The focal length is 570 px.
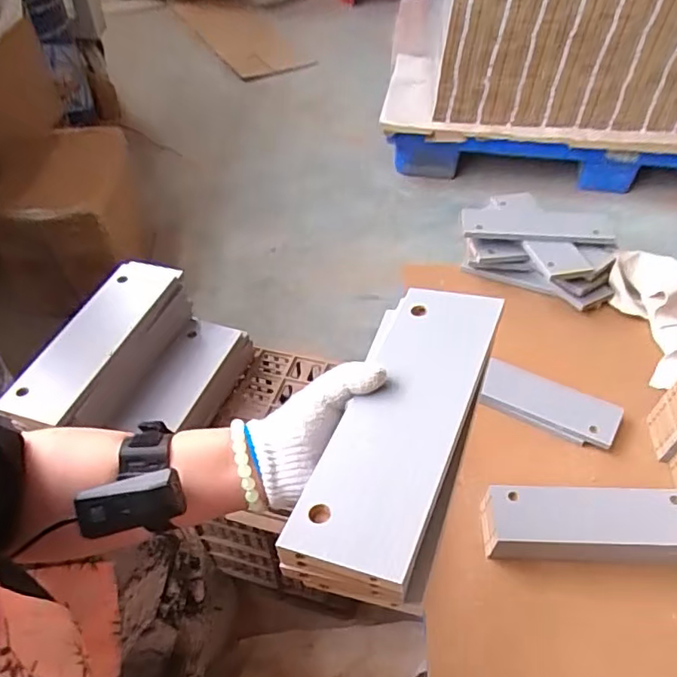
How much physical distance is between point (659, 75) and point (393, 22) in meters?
1.081

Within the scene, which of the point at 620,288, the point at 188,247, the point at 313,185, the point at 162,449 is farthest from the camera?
the point at 313,185

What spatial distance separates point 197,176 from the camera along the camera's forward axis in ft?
5.563

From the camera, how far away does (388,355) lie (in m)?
0.478

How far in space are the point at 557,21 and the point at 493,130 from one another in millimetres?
260

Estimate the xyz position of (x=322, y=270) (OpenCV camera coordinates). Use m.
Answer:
(-0.040, -0.144, 1.418)

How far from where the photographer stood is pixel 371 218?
5.597 feet

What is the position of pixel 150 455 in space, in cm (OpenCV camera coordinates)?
(-13.6, 8.8, 40.3)

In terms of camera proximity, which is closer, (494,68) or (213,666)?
(213,666)

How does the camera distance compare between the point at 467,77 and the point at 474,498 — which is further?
the point at 467,77

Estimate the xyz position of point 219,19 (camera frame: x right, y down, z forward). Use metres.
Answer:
(-0.464, -1.192, 2.506)

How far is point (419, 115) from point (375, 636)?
4.406ft

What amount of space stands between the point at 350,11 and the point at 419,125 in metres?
1.142

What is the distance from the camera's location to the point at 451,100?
5.431 feet

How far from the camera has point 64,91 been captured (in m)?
1.654

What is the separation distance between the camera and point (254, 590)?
832 millimetres

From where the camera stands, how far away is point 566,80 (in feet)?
5.282

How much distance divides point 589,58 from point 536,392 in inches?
41.55

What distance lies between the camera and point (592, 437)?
2.825 feet

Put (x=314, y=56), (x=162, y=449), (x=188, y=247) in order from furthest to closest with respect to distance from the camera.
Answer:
(x=314, y=56)
(x=188, y=247)
(x=162, y=449)

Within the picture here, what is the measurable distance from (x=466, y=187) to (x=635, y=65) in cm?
47.2

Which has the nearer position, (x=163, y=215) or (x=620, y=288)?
(x=620, y=288)

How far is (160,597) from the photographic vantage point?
48.6 centimetres
